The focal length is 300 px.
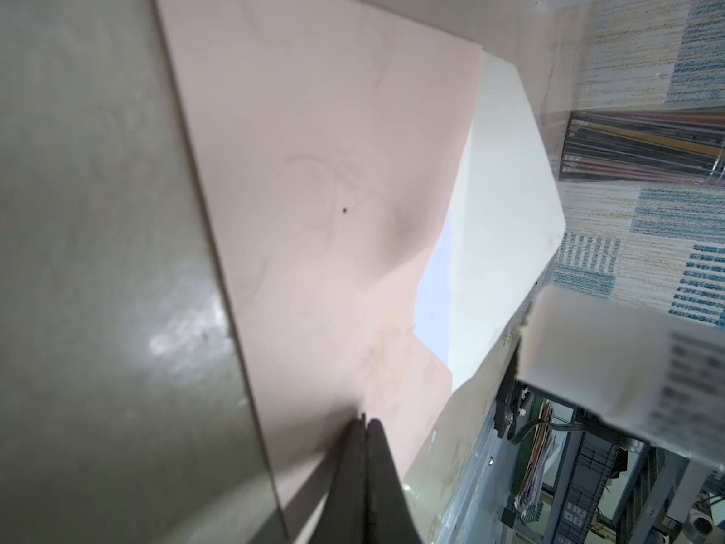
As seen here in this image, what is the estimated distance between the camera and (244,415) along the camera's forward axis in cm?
6.2

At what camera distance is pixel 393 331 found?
103mm

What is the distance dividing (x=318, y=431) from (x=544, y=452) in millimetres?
860

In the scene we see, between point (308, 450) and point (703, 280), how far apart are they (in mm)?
714

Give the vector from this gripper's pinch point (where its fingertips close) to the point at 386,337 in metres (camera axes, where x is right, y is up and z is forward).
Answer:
(0.007, 0.028, 0.004)

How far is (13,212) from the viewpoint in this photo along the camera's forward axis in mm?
32

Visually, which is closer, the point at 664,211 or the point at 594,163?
the point at 594,163

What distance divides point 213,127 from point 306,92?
0.019 metres

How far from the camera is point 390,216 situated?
8.6 centimetres

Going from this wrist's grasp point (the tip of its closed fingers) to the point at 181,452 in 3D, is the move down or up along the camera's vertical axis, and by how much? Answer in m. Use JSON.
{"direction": "up", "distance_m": 0.019}

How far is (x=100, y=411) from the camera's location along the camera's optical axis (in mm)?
43

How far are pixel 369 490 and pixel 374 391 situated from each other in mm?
34

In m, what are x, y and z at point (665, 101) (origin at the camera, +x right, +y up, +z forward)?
(0.456, 0.239, 0.444)

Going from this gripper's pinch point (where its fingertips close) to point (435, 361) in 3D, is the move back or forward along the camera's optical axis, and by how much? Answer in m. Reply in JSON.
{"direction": "forward", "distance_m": 0.042}

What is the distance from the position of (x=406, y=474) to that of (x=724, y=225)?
638 mm

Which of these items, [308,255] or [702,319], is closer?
[308,255]

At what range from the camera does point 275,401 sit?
0.068m

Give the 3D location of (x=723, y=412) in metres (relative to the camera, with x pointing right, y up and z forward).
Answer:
(0.062, -0.022, 0.052)

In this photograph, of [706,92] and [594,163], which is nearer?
[594,163]

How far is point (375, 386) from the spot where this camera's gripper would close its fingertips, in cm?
1.5

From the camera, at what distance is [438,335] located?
0.438ft

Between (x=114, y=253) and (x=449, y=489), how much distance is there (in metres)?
0.251

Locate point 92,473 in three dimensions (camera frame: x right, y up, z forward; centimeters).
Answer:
(-3.8, -2.6, 4.4)

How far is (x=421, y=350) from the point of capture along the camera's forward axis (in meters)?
0.125

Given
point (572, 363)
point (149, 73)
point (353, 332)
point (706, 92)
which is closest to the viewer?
point (149, 73)

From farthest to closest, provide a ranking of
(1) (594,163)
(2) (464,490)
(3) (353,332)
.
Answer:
(1) (594,163), (2) (464,490), (3) (353,332)

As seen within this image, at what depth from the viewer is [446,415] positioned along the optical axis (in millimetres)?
173
